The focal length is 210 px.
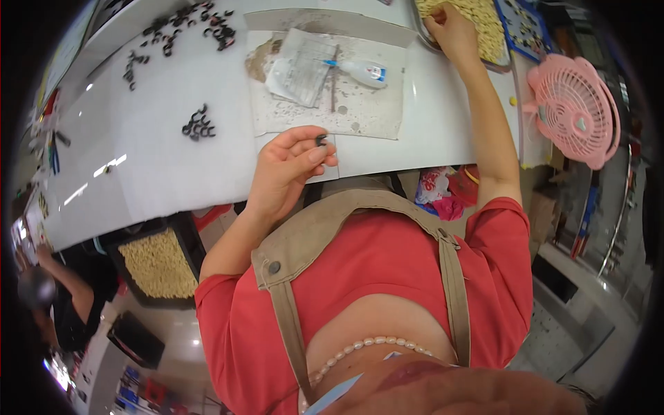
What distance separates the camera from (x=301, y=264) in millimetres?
195

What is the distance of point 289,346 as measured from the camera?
0.145m

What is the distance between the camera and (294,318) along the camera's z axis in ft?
0.547

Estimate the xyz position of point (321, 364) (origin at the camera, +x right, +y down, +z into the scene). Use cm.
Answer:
(-1.3, 12.8, 14.9)

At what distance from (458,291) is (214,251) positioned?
0.327 meters

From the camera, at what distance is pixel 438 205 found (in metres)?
0.650

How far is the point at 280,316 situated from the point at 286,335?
0.018 metres

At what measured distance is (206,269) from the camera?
29.6cm

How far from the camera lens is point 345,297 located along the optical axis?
186 millimetres

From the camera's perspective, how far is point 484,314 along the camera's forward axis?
150 mm

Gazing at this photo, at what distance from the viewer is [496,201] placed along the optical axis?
0.752 feet

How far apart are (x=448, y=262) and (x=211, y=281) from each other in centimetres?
31.0

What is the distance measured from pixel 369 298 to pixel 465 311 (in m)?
0.093

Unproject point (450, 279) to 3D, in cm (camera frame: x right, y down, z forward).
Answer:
(10.8, 6.0, 17.4)

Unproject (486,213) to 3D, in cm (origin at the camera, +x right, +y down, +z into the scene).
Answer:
(20.2, -0.2, 23.5)

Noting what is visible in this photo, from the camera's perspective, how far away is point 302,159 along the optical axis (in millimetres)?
216

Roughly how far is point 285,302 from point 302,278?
1.07 inches
